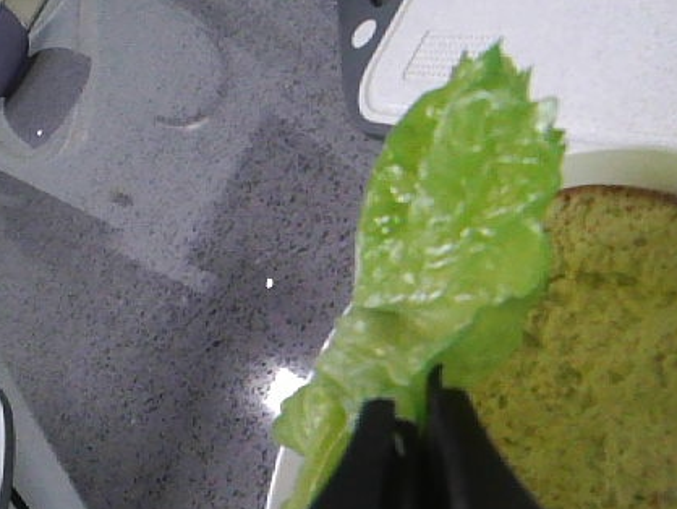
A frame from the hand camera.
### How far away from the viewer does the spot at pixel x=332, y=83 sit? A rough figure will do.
40 cm, roughly.

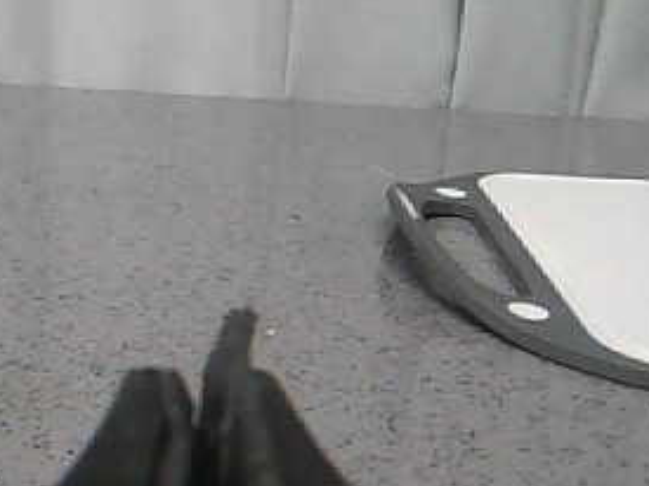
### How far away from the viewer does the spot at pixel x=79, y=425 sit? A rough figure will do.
35 cm, roughly.

